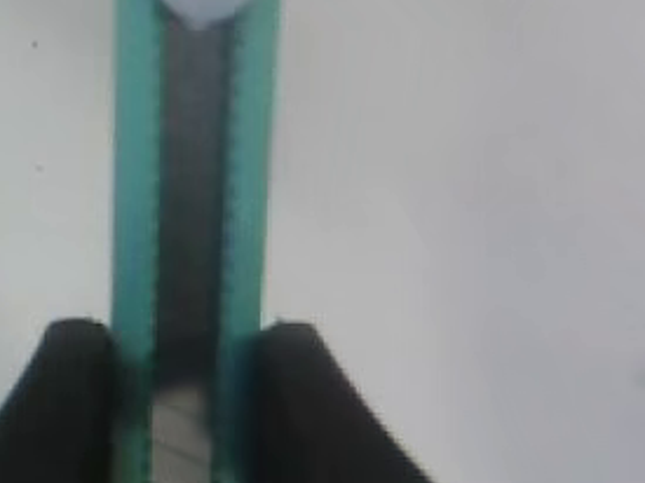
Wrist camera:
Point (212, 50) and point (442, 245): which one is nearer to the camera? point (212, 50)
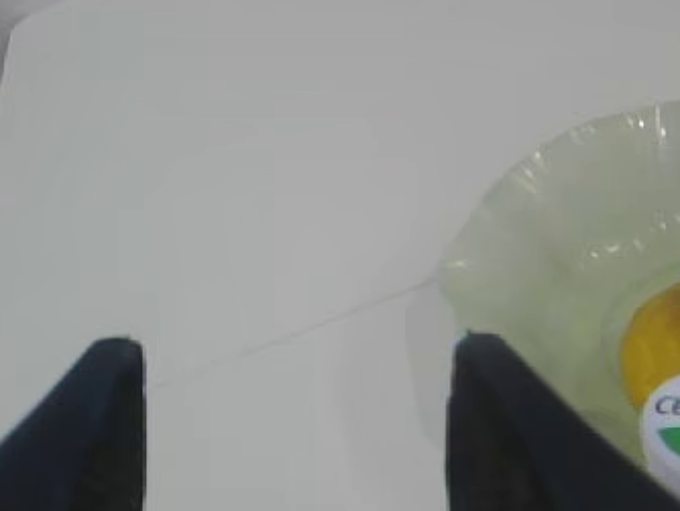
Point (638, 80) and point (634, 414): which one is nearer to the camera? point (634, 414)
